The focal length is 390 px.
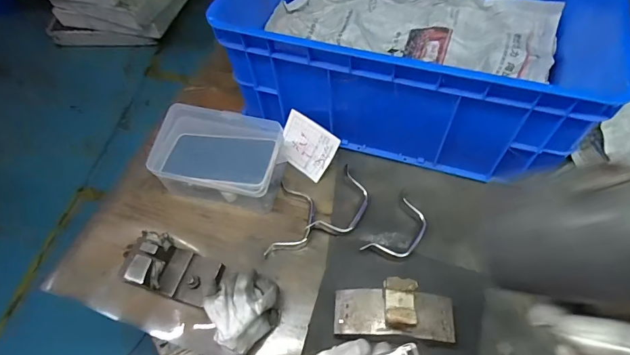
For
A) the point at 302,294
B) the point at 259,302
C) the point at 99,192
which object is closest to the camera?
the point at 259,302

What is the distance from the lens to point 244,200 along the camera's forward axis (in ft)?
1.909

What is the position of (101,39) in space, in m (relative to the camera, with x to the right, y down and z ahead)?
(-1.111, -0.719, 2.040)

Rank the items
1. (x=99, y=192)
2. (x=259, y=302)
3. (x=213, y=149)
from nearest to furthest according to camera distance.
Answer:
1. (x=259, y=302)
2. (x=213, y=149)
3. (x=99, y=192)

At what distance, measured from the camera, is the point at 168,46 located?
6.756 feet

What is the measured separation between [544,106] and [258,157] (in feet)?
1.196

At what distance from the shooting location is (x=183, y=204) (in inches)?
23.90

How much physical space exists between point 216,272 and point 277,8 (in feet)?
1.547

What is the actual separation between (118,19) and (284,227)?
5.691 ft

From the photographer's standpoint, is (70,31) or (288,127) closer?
(288,127)

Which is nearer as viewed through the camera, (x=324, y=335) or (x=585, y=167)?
(x=324, y=335)

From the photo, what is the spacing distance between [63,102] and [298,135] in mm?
1778

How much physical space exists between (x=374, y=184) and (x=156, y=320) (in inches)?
14.23

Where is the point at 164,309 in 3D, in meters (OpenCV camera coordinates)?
(-0.204, 0.179, 0.529)

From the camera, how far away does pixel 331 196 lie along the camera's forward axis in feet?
1.967

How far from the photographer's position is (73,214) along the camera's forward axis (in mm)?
1554

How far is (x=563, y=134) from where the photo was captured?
0.468 metres

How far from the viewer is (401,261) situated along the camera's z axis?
51.6 centimetres

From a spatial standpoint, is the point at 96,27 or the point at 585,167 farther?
the point at 96,27

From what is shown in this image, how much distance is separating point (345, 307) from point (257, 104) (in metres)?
0.342

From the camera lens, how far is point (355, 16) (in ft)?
2.342

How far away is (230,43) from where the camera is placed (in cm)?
51.8

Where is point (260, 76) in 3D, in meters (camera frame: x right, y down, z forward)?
(-0.079, -0.145, 0.561)
